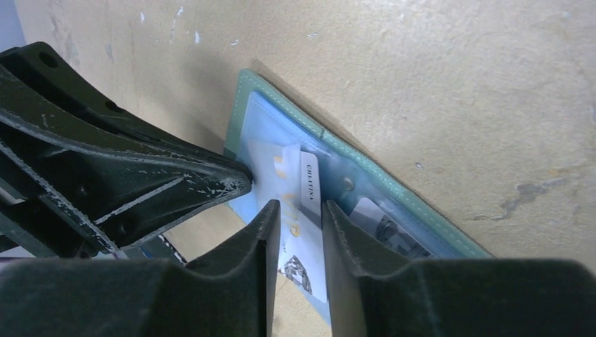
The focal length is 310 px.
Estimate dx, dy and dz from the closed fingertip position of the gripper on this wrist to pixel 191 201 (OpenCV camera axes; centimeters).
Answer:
(-6.1, 0.1, 2.1)

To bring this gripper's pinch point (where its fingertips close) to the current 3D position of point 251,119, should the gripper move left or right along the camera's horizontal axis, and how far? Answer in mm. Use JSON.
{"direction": "left", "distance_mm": 27}

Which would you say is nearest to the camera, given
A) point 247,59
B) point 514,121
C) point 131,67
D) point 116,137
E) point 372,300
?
point 372,300

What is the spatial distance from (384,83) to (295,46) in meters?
0.048

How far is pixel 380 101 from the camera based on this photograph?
122mm

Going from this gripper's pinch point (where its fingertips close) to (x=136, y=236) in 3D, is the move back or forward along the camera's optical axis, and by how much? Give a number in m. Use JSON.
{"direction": "forward", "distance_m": 0.019}

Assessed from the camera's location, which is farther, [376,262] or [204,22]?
[204,22]

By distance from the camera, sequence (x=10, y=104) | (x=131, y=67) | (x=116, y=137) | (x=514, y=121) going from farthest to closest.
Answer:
(x=131, y=67)
(x=116, y=137)
(x=10, y=104)
(x=514, y=121)

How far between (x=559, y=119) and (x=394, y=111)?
2.00 inches

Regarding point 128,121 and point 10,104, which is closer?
point 10,104

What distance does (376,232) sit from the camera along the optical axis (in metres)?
0.136

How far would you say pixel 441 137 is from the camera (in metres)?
0.111

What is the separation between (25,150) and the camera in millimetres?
128

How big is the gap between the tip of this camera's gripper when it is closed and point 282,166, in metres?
0.023

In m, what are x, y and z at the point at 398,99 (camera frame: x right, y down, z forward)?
(0.036, -0.028, 0.117)

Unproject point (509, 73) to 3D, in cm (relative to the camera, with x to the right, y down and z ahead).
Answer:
(6.2, -3.0, 9.1)

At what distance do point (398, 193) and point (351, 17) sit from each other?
0.073 meters

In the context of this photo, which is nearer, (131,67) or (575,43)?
(575,43)

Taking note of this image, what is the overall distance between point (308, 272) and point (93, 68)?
32.3cm

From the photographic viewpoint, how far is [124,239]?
0.548 feet

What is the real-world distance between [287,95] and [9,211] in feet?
0.442

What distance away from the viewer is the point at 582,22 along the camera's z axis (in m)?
0.078

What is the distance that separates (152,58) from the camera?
9.10 inches

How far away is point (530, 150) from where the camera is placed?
0.094 metres

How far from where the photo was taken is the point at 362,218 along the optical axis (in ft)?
0.454

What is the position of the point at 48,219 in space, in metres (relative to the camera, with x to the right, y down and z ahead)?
(-0.125, 0.022, 0.148)

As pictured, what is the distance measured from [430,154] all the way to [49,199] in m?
0.167
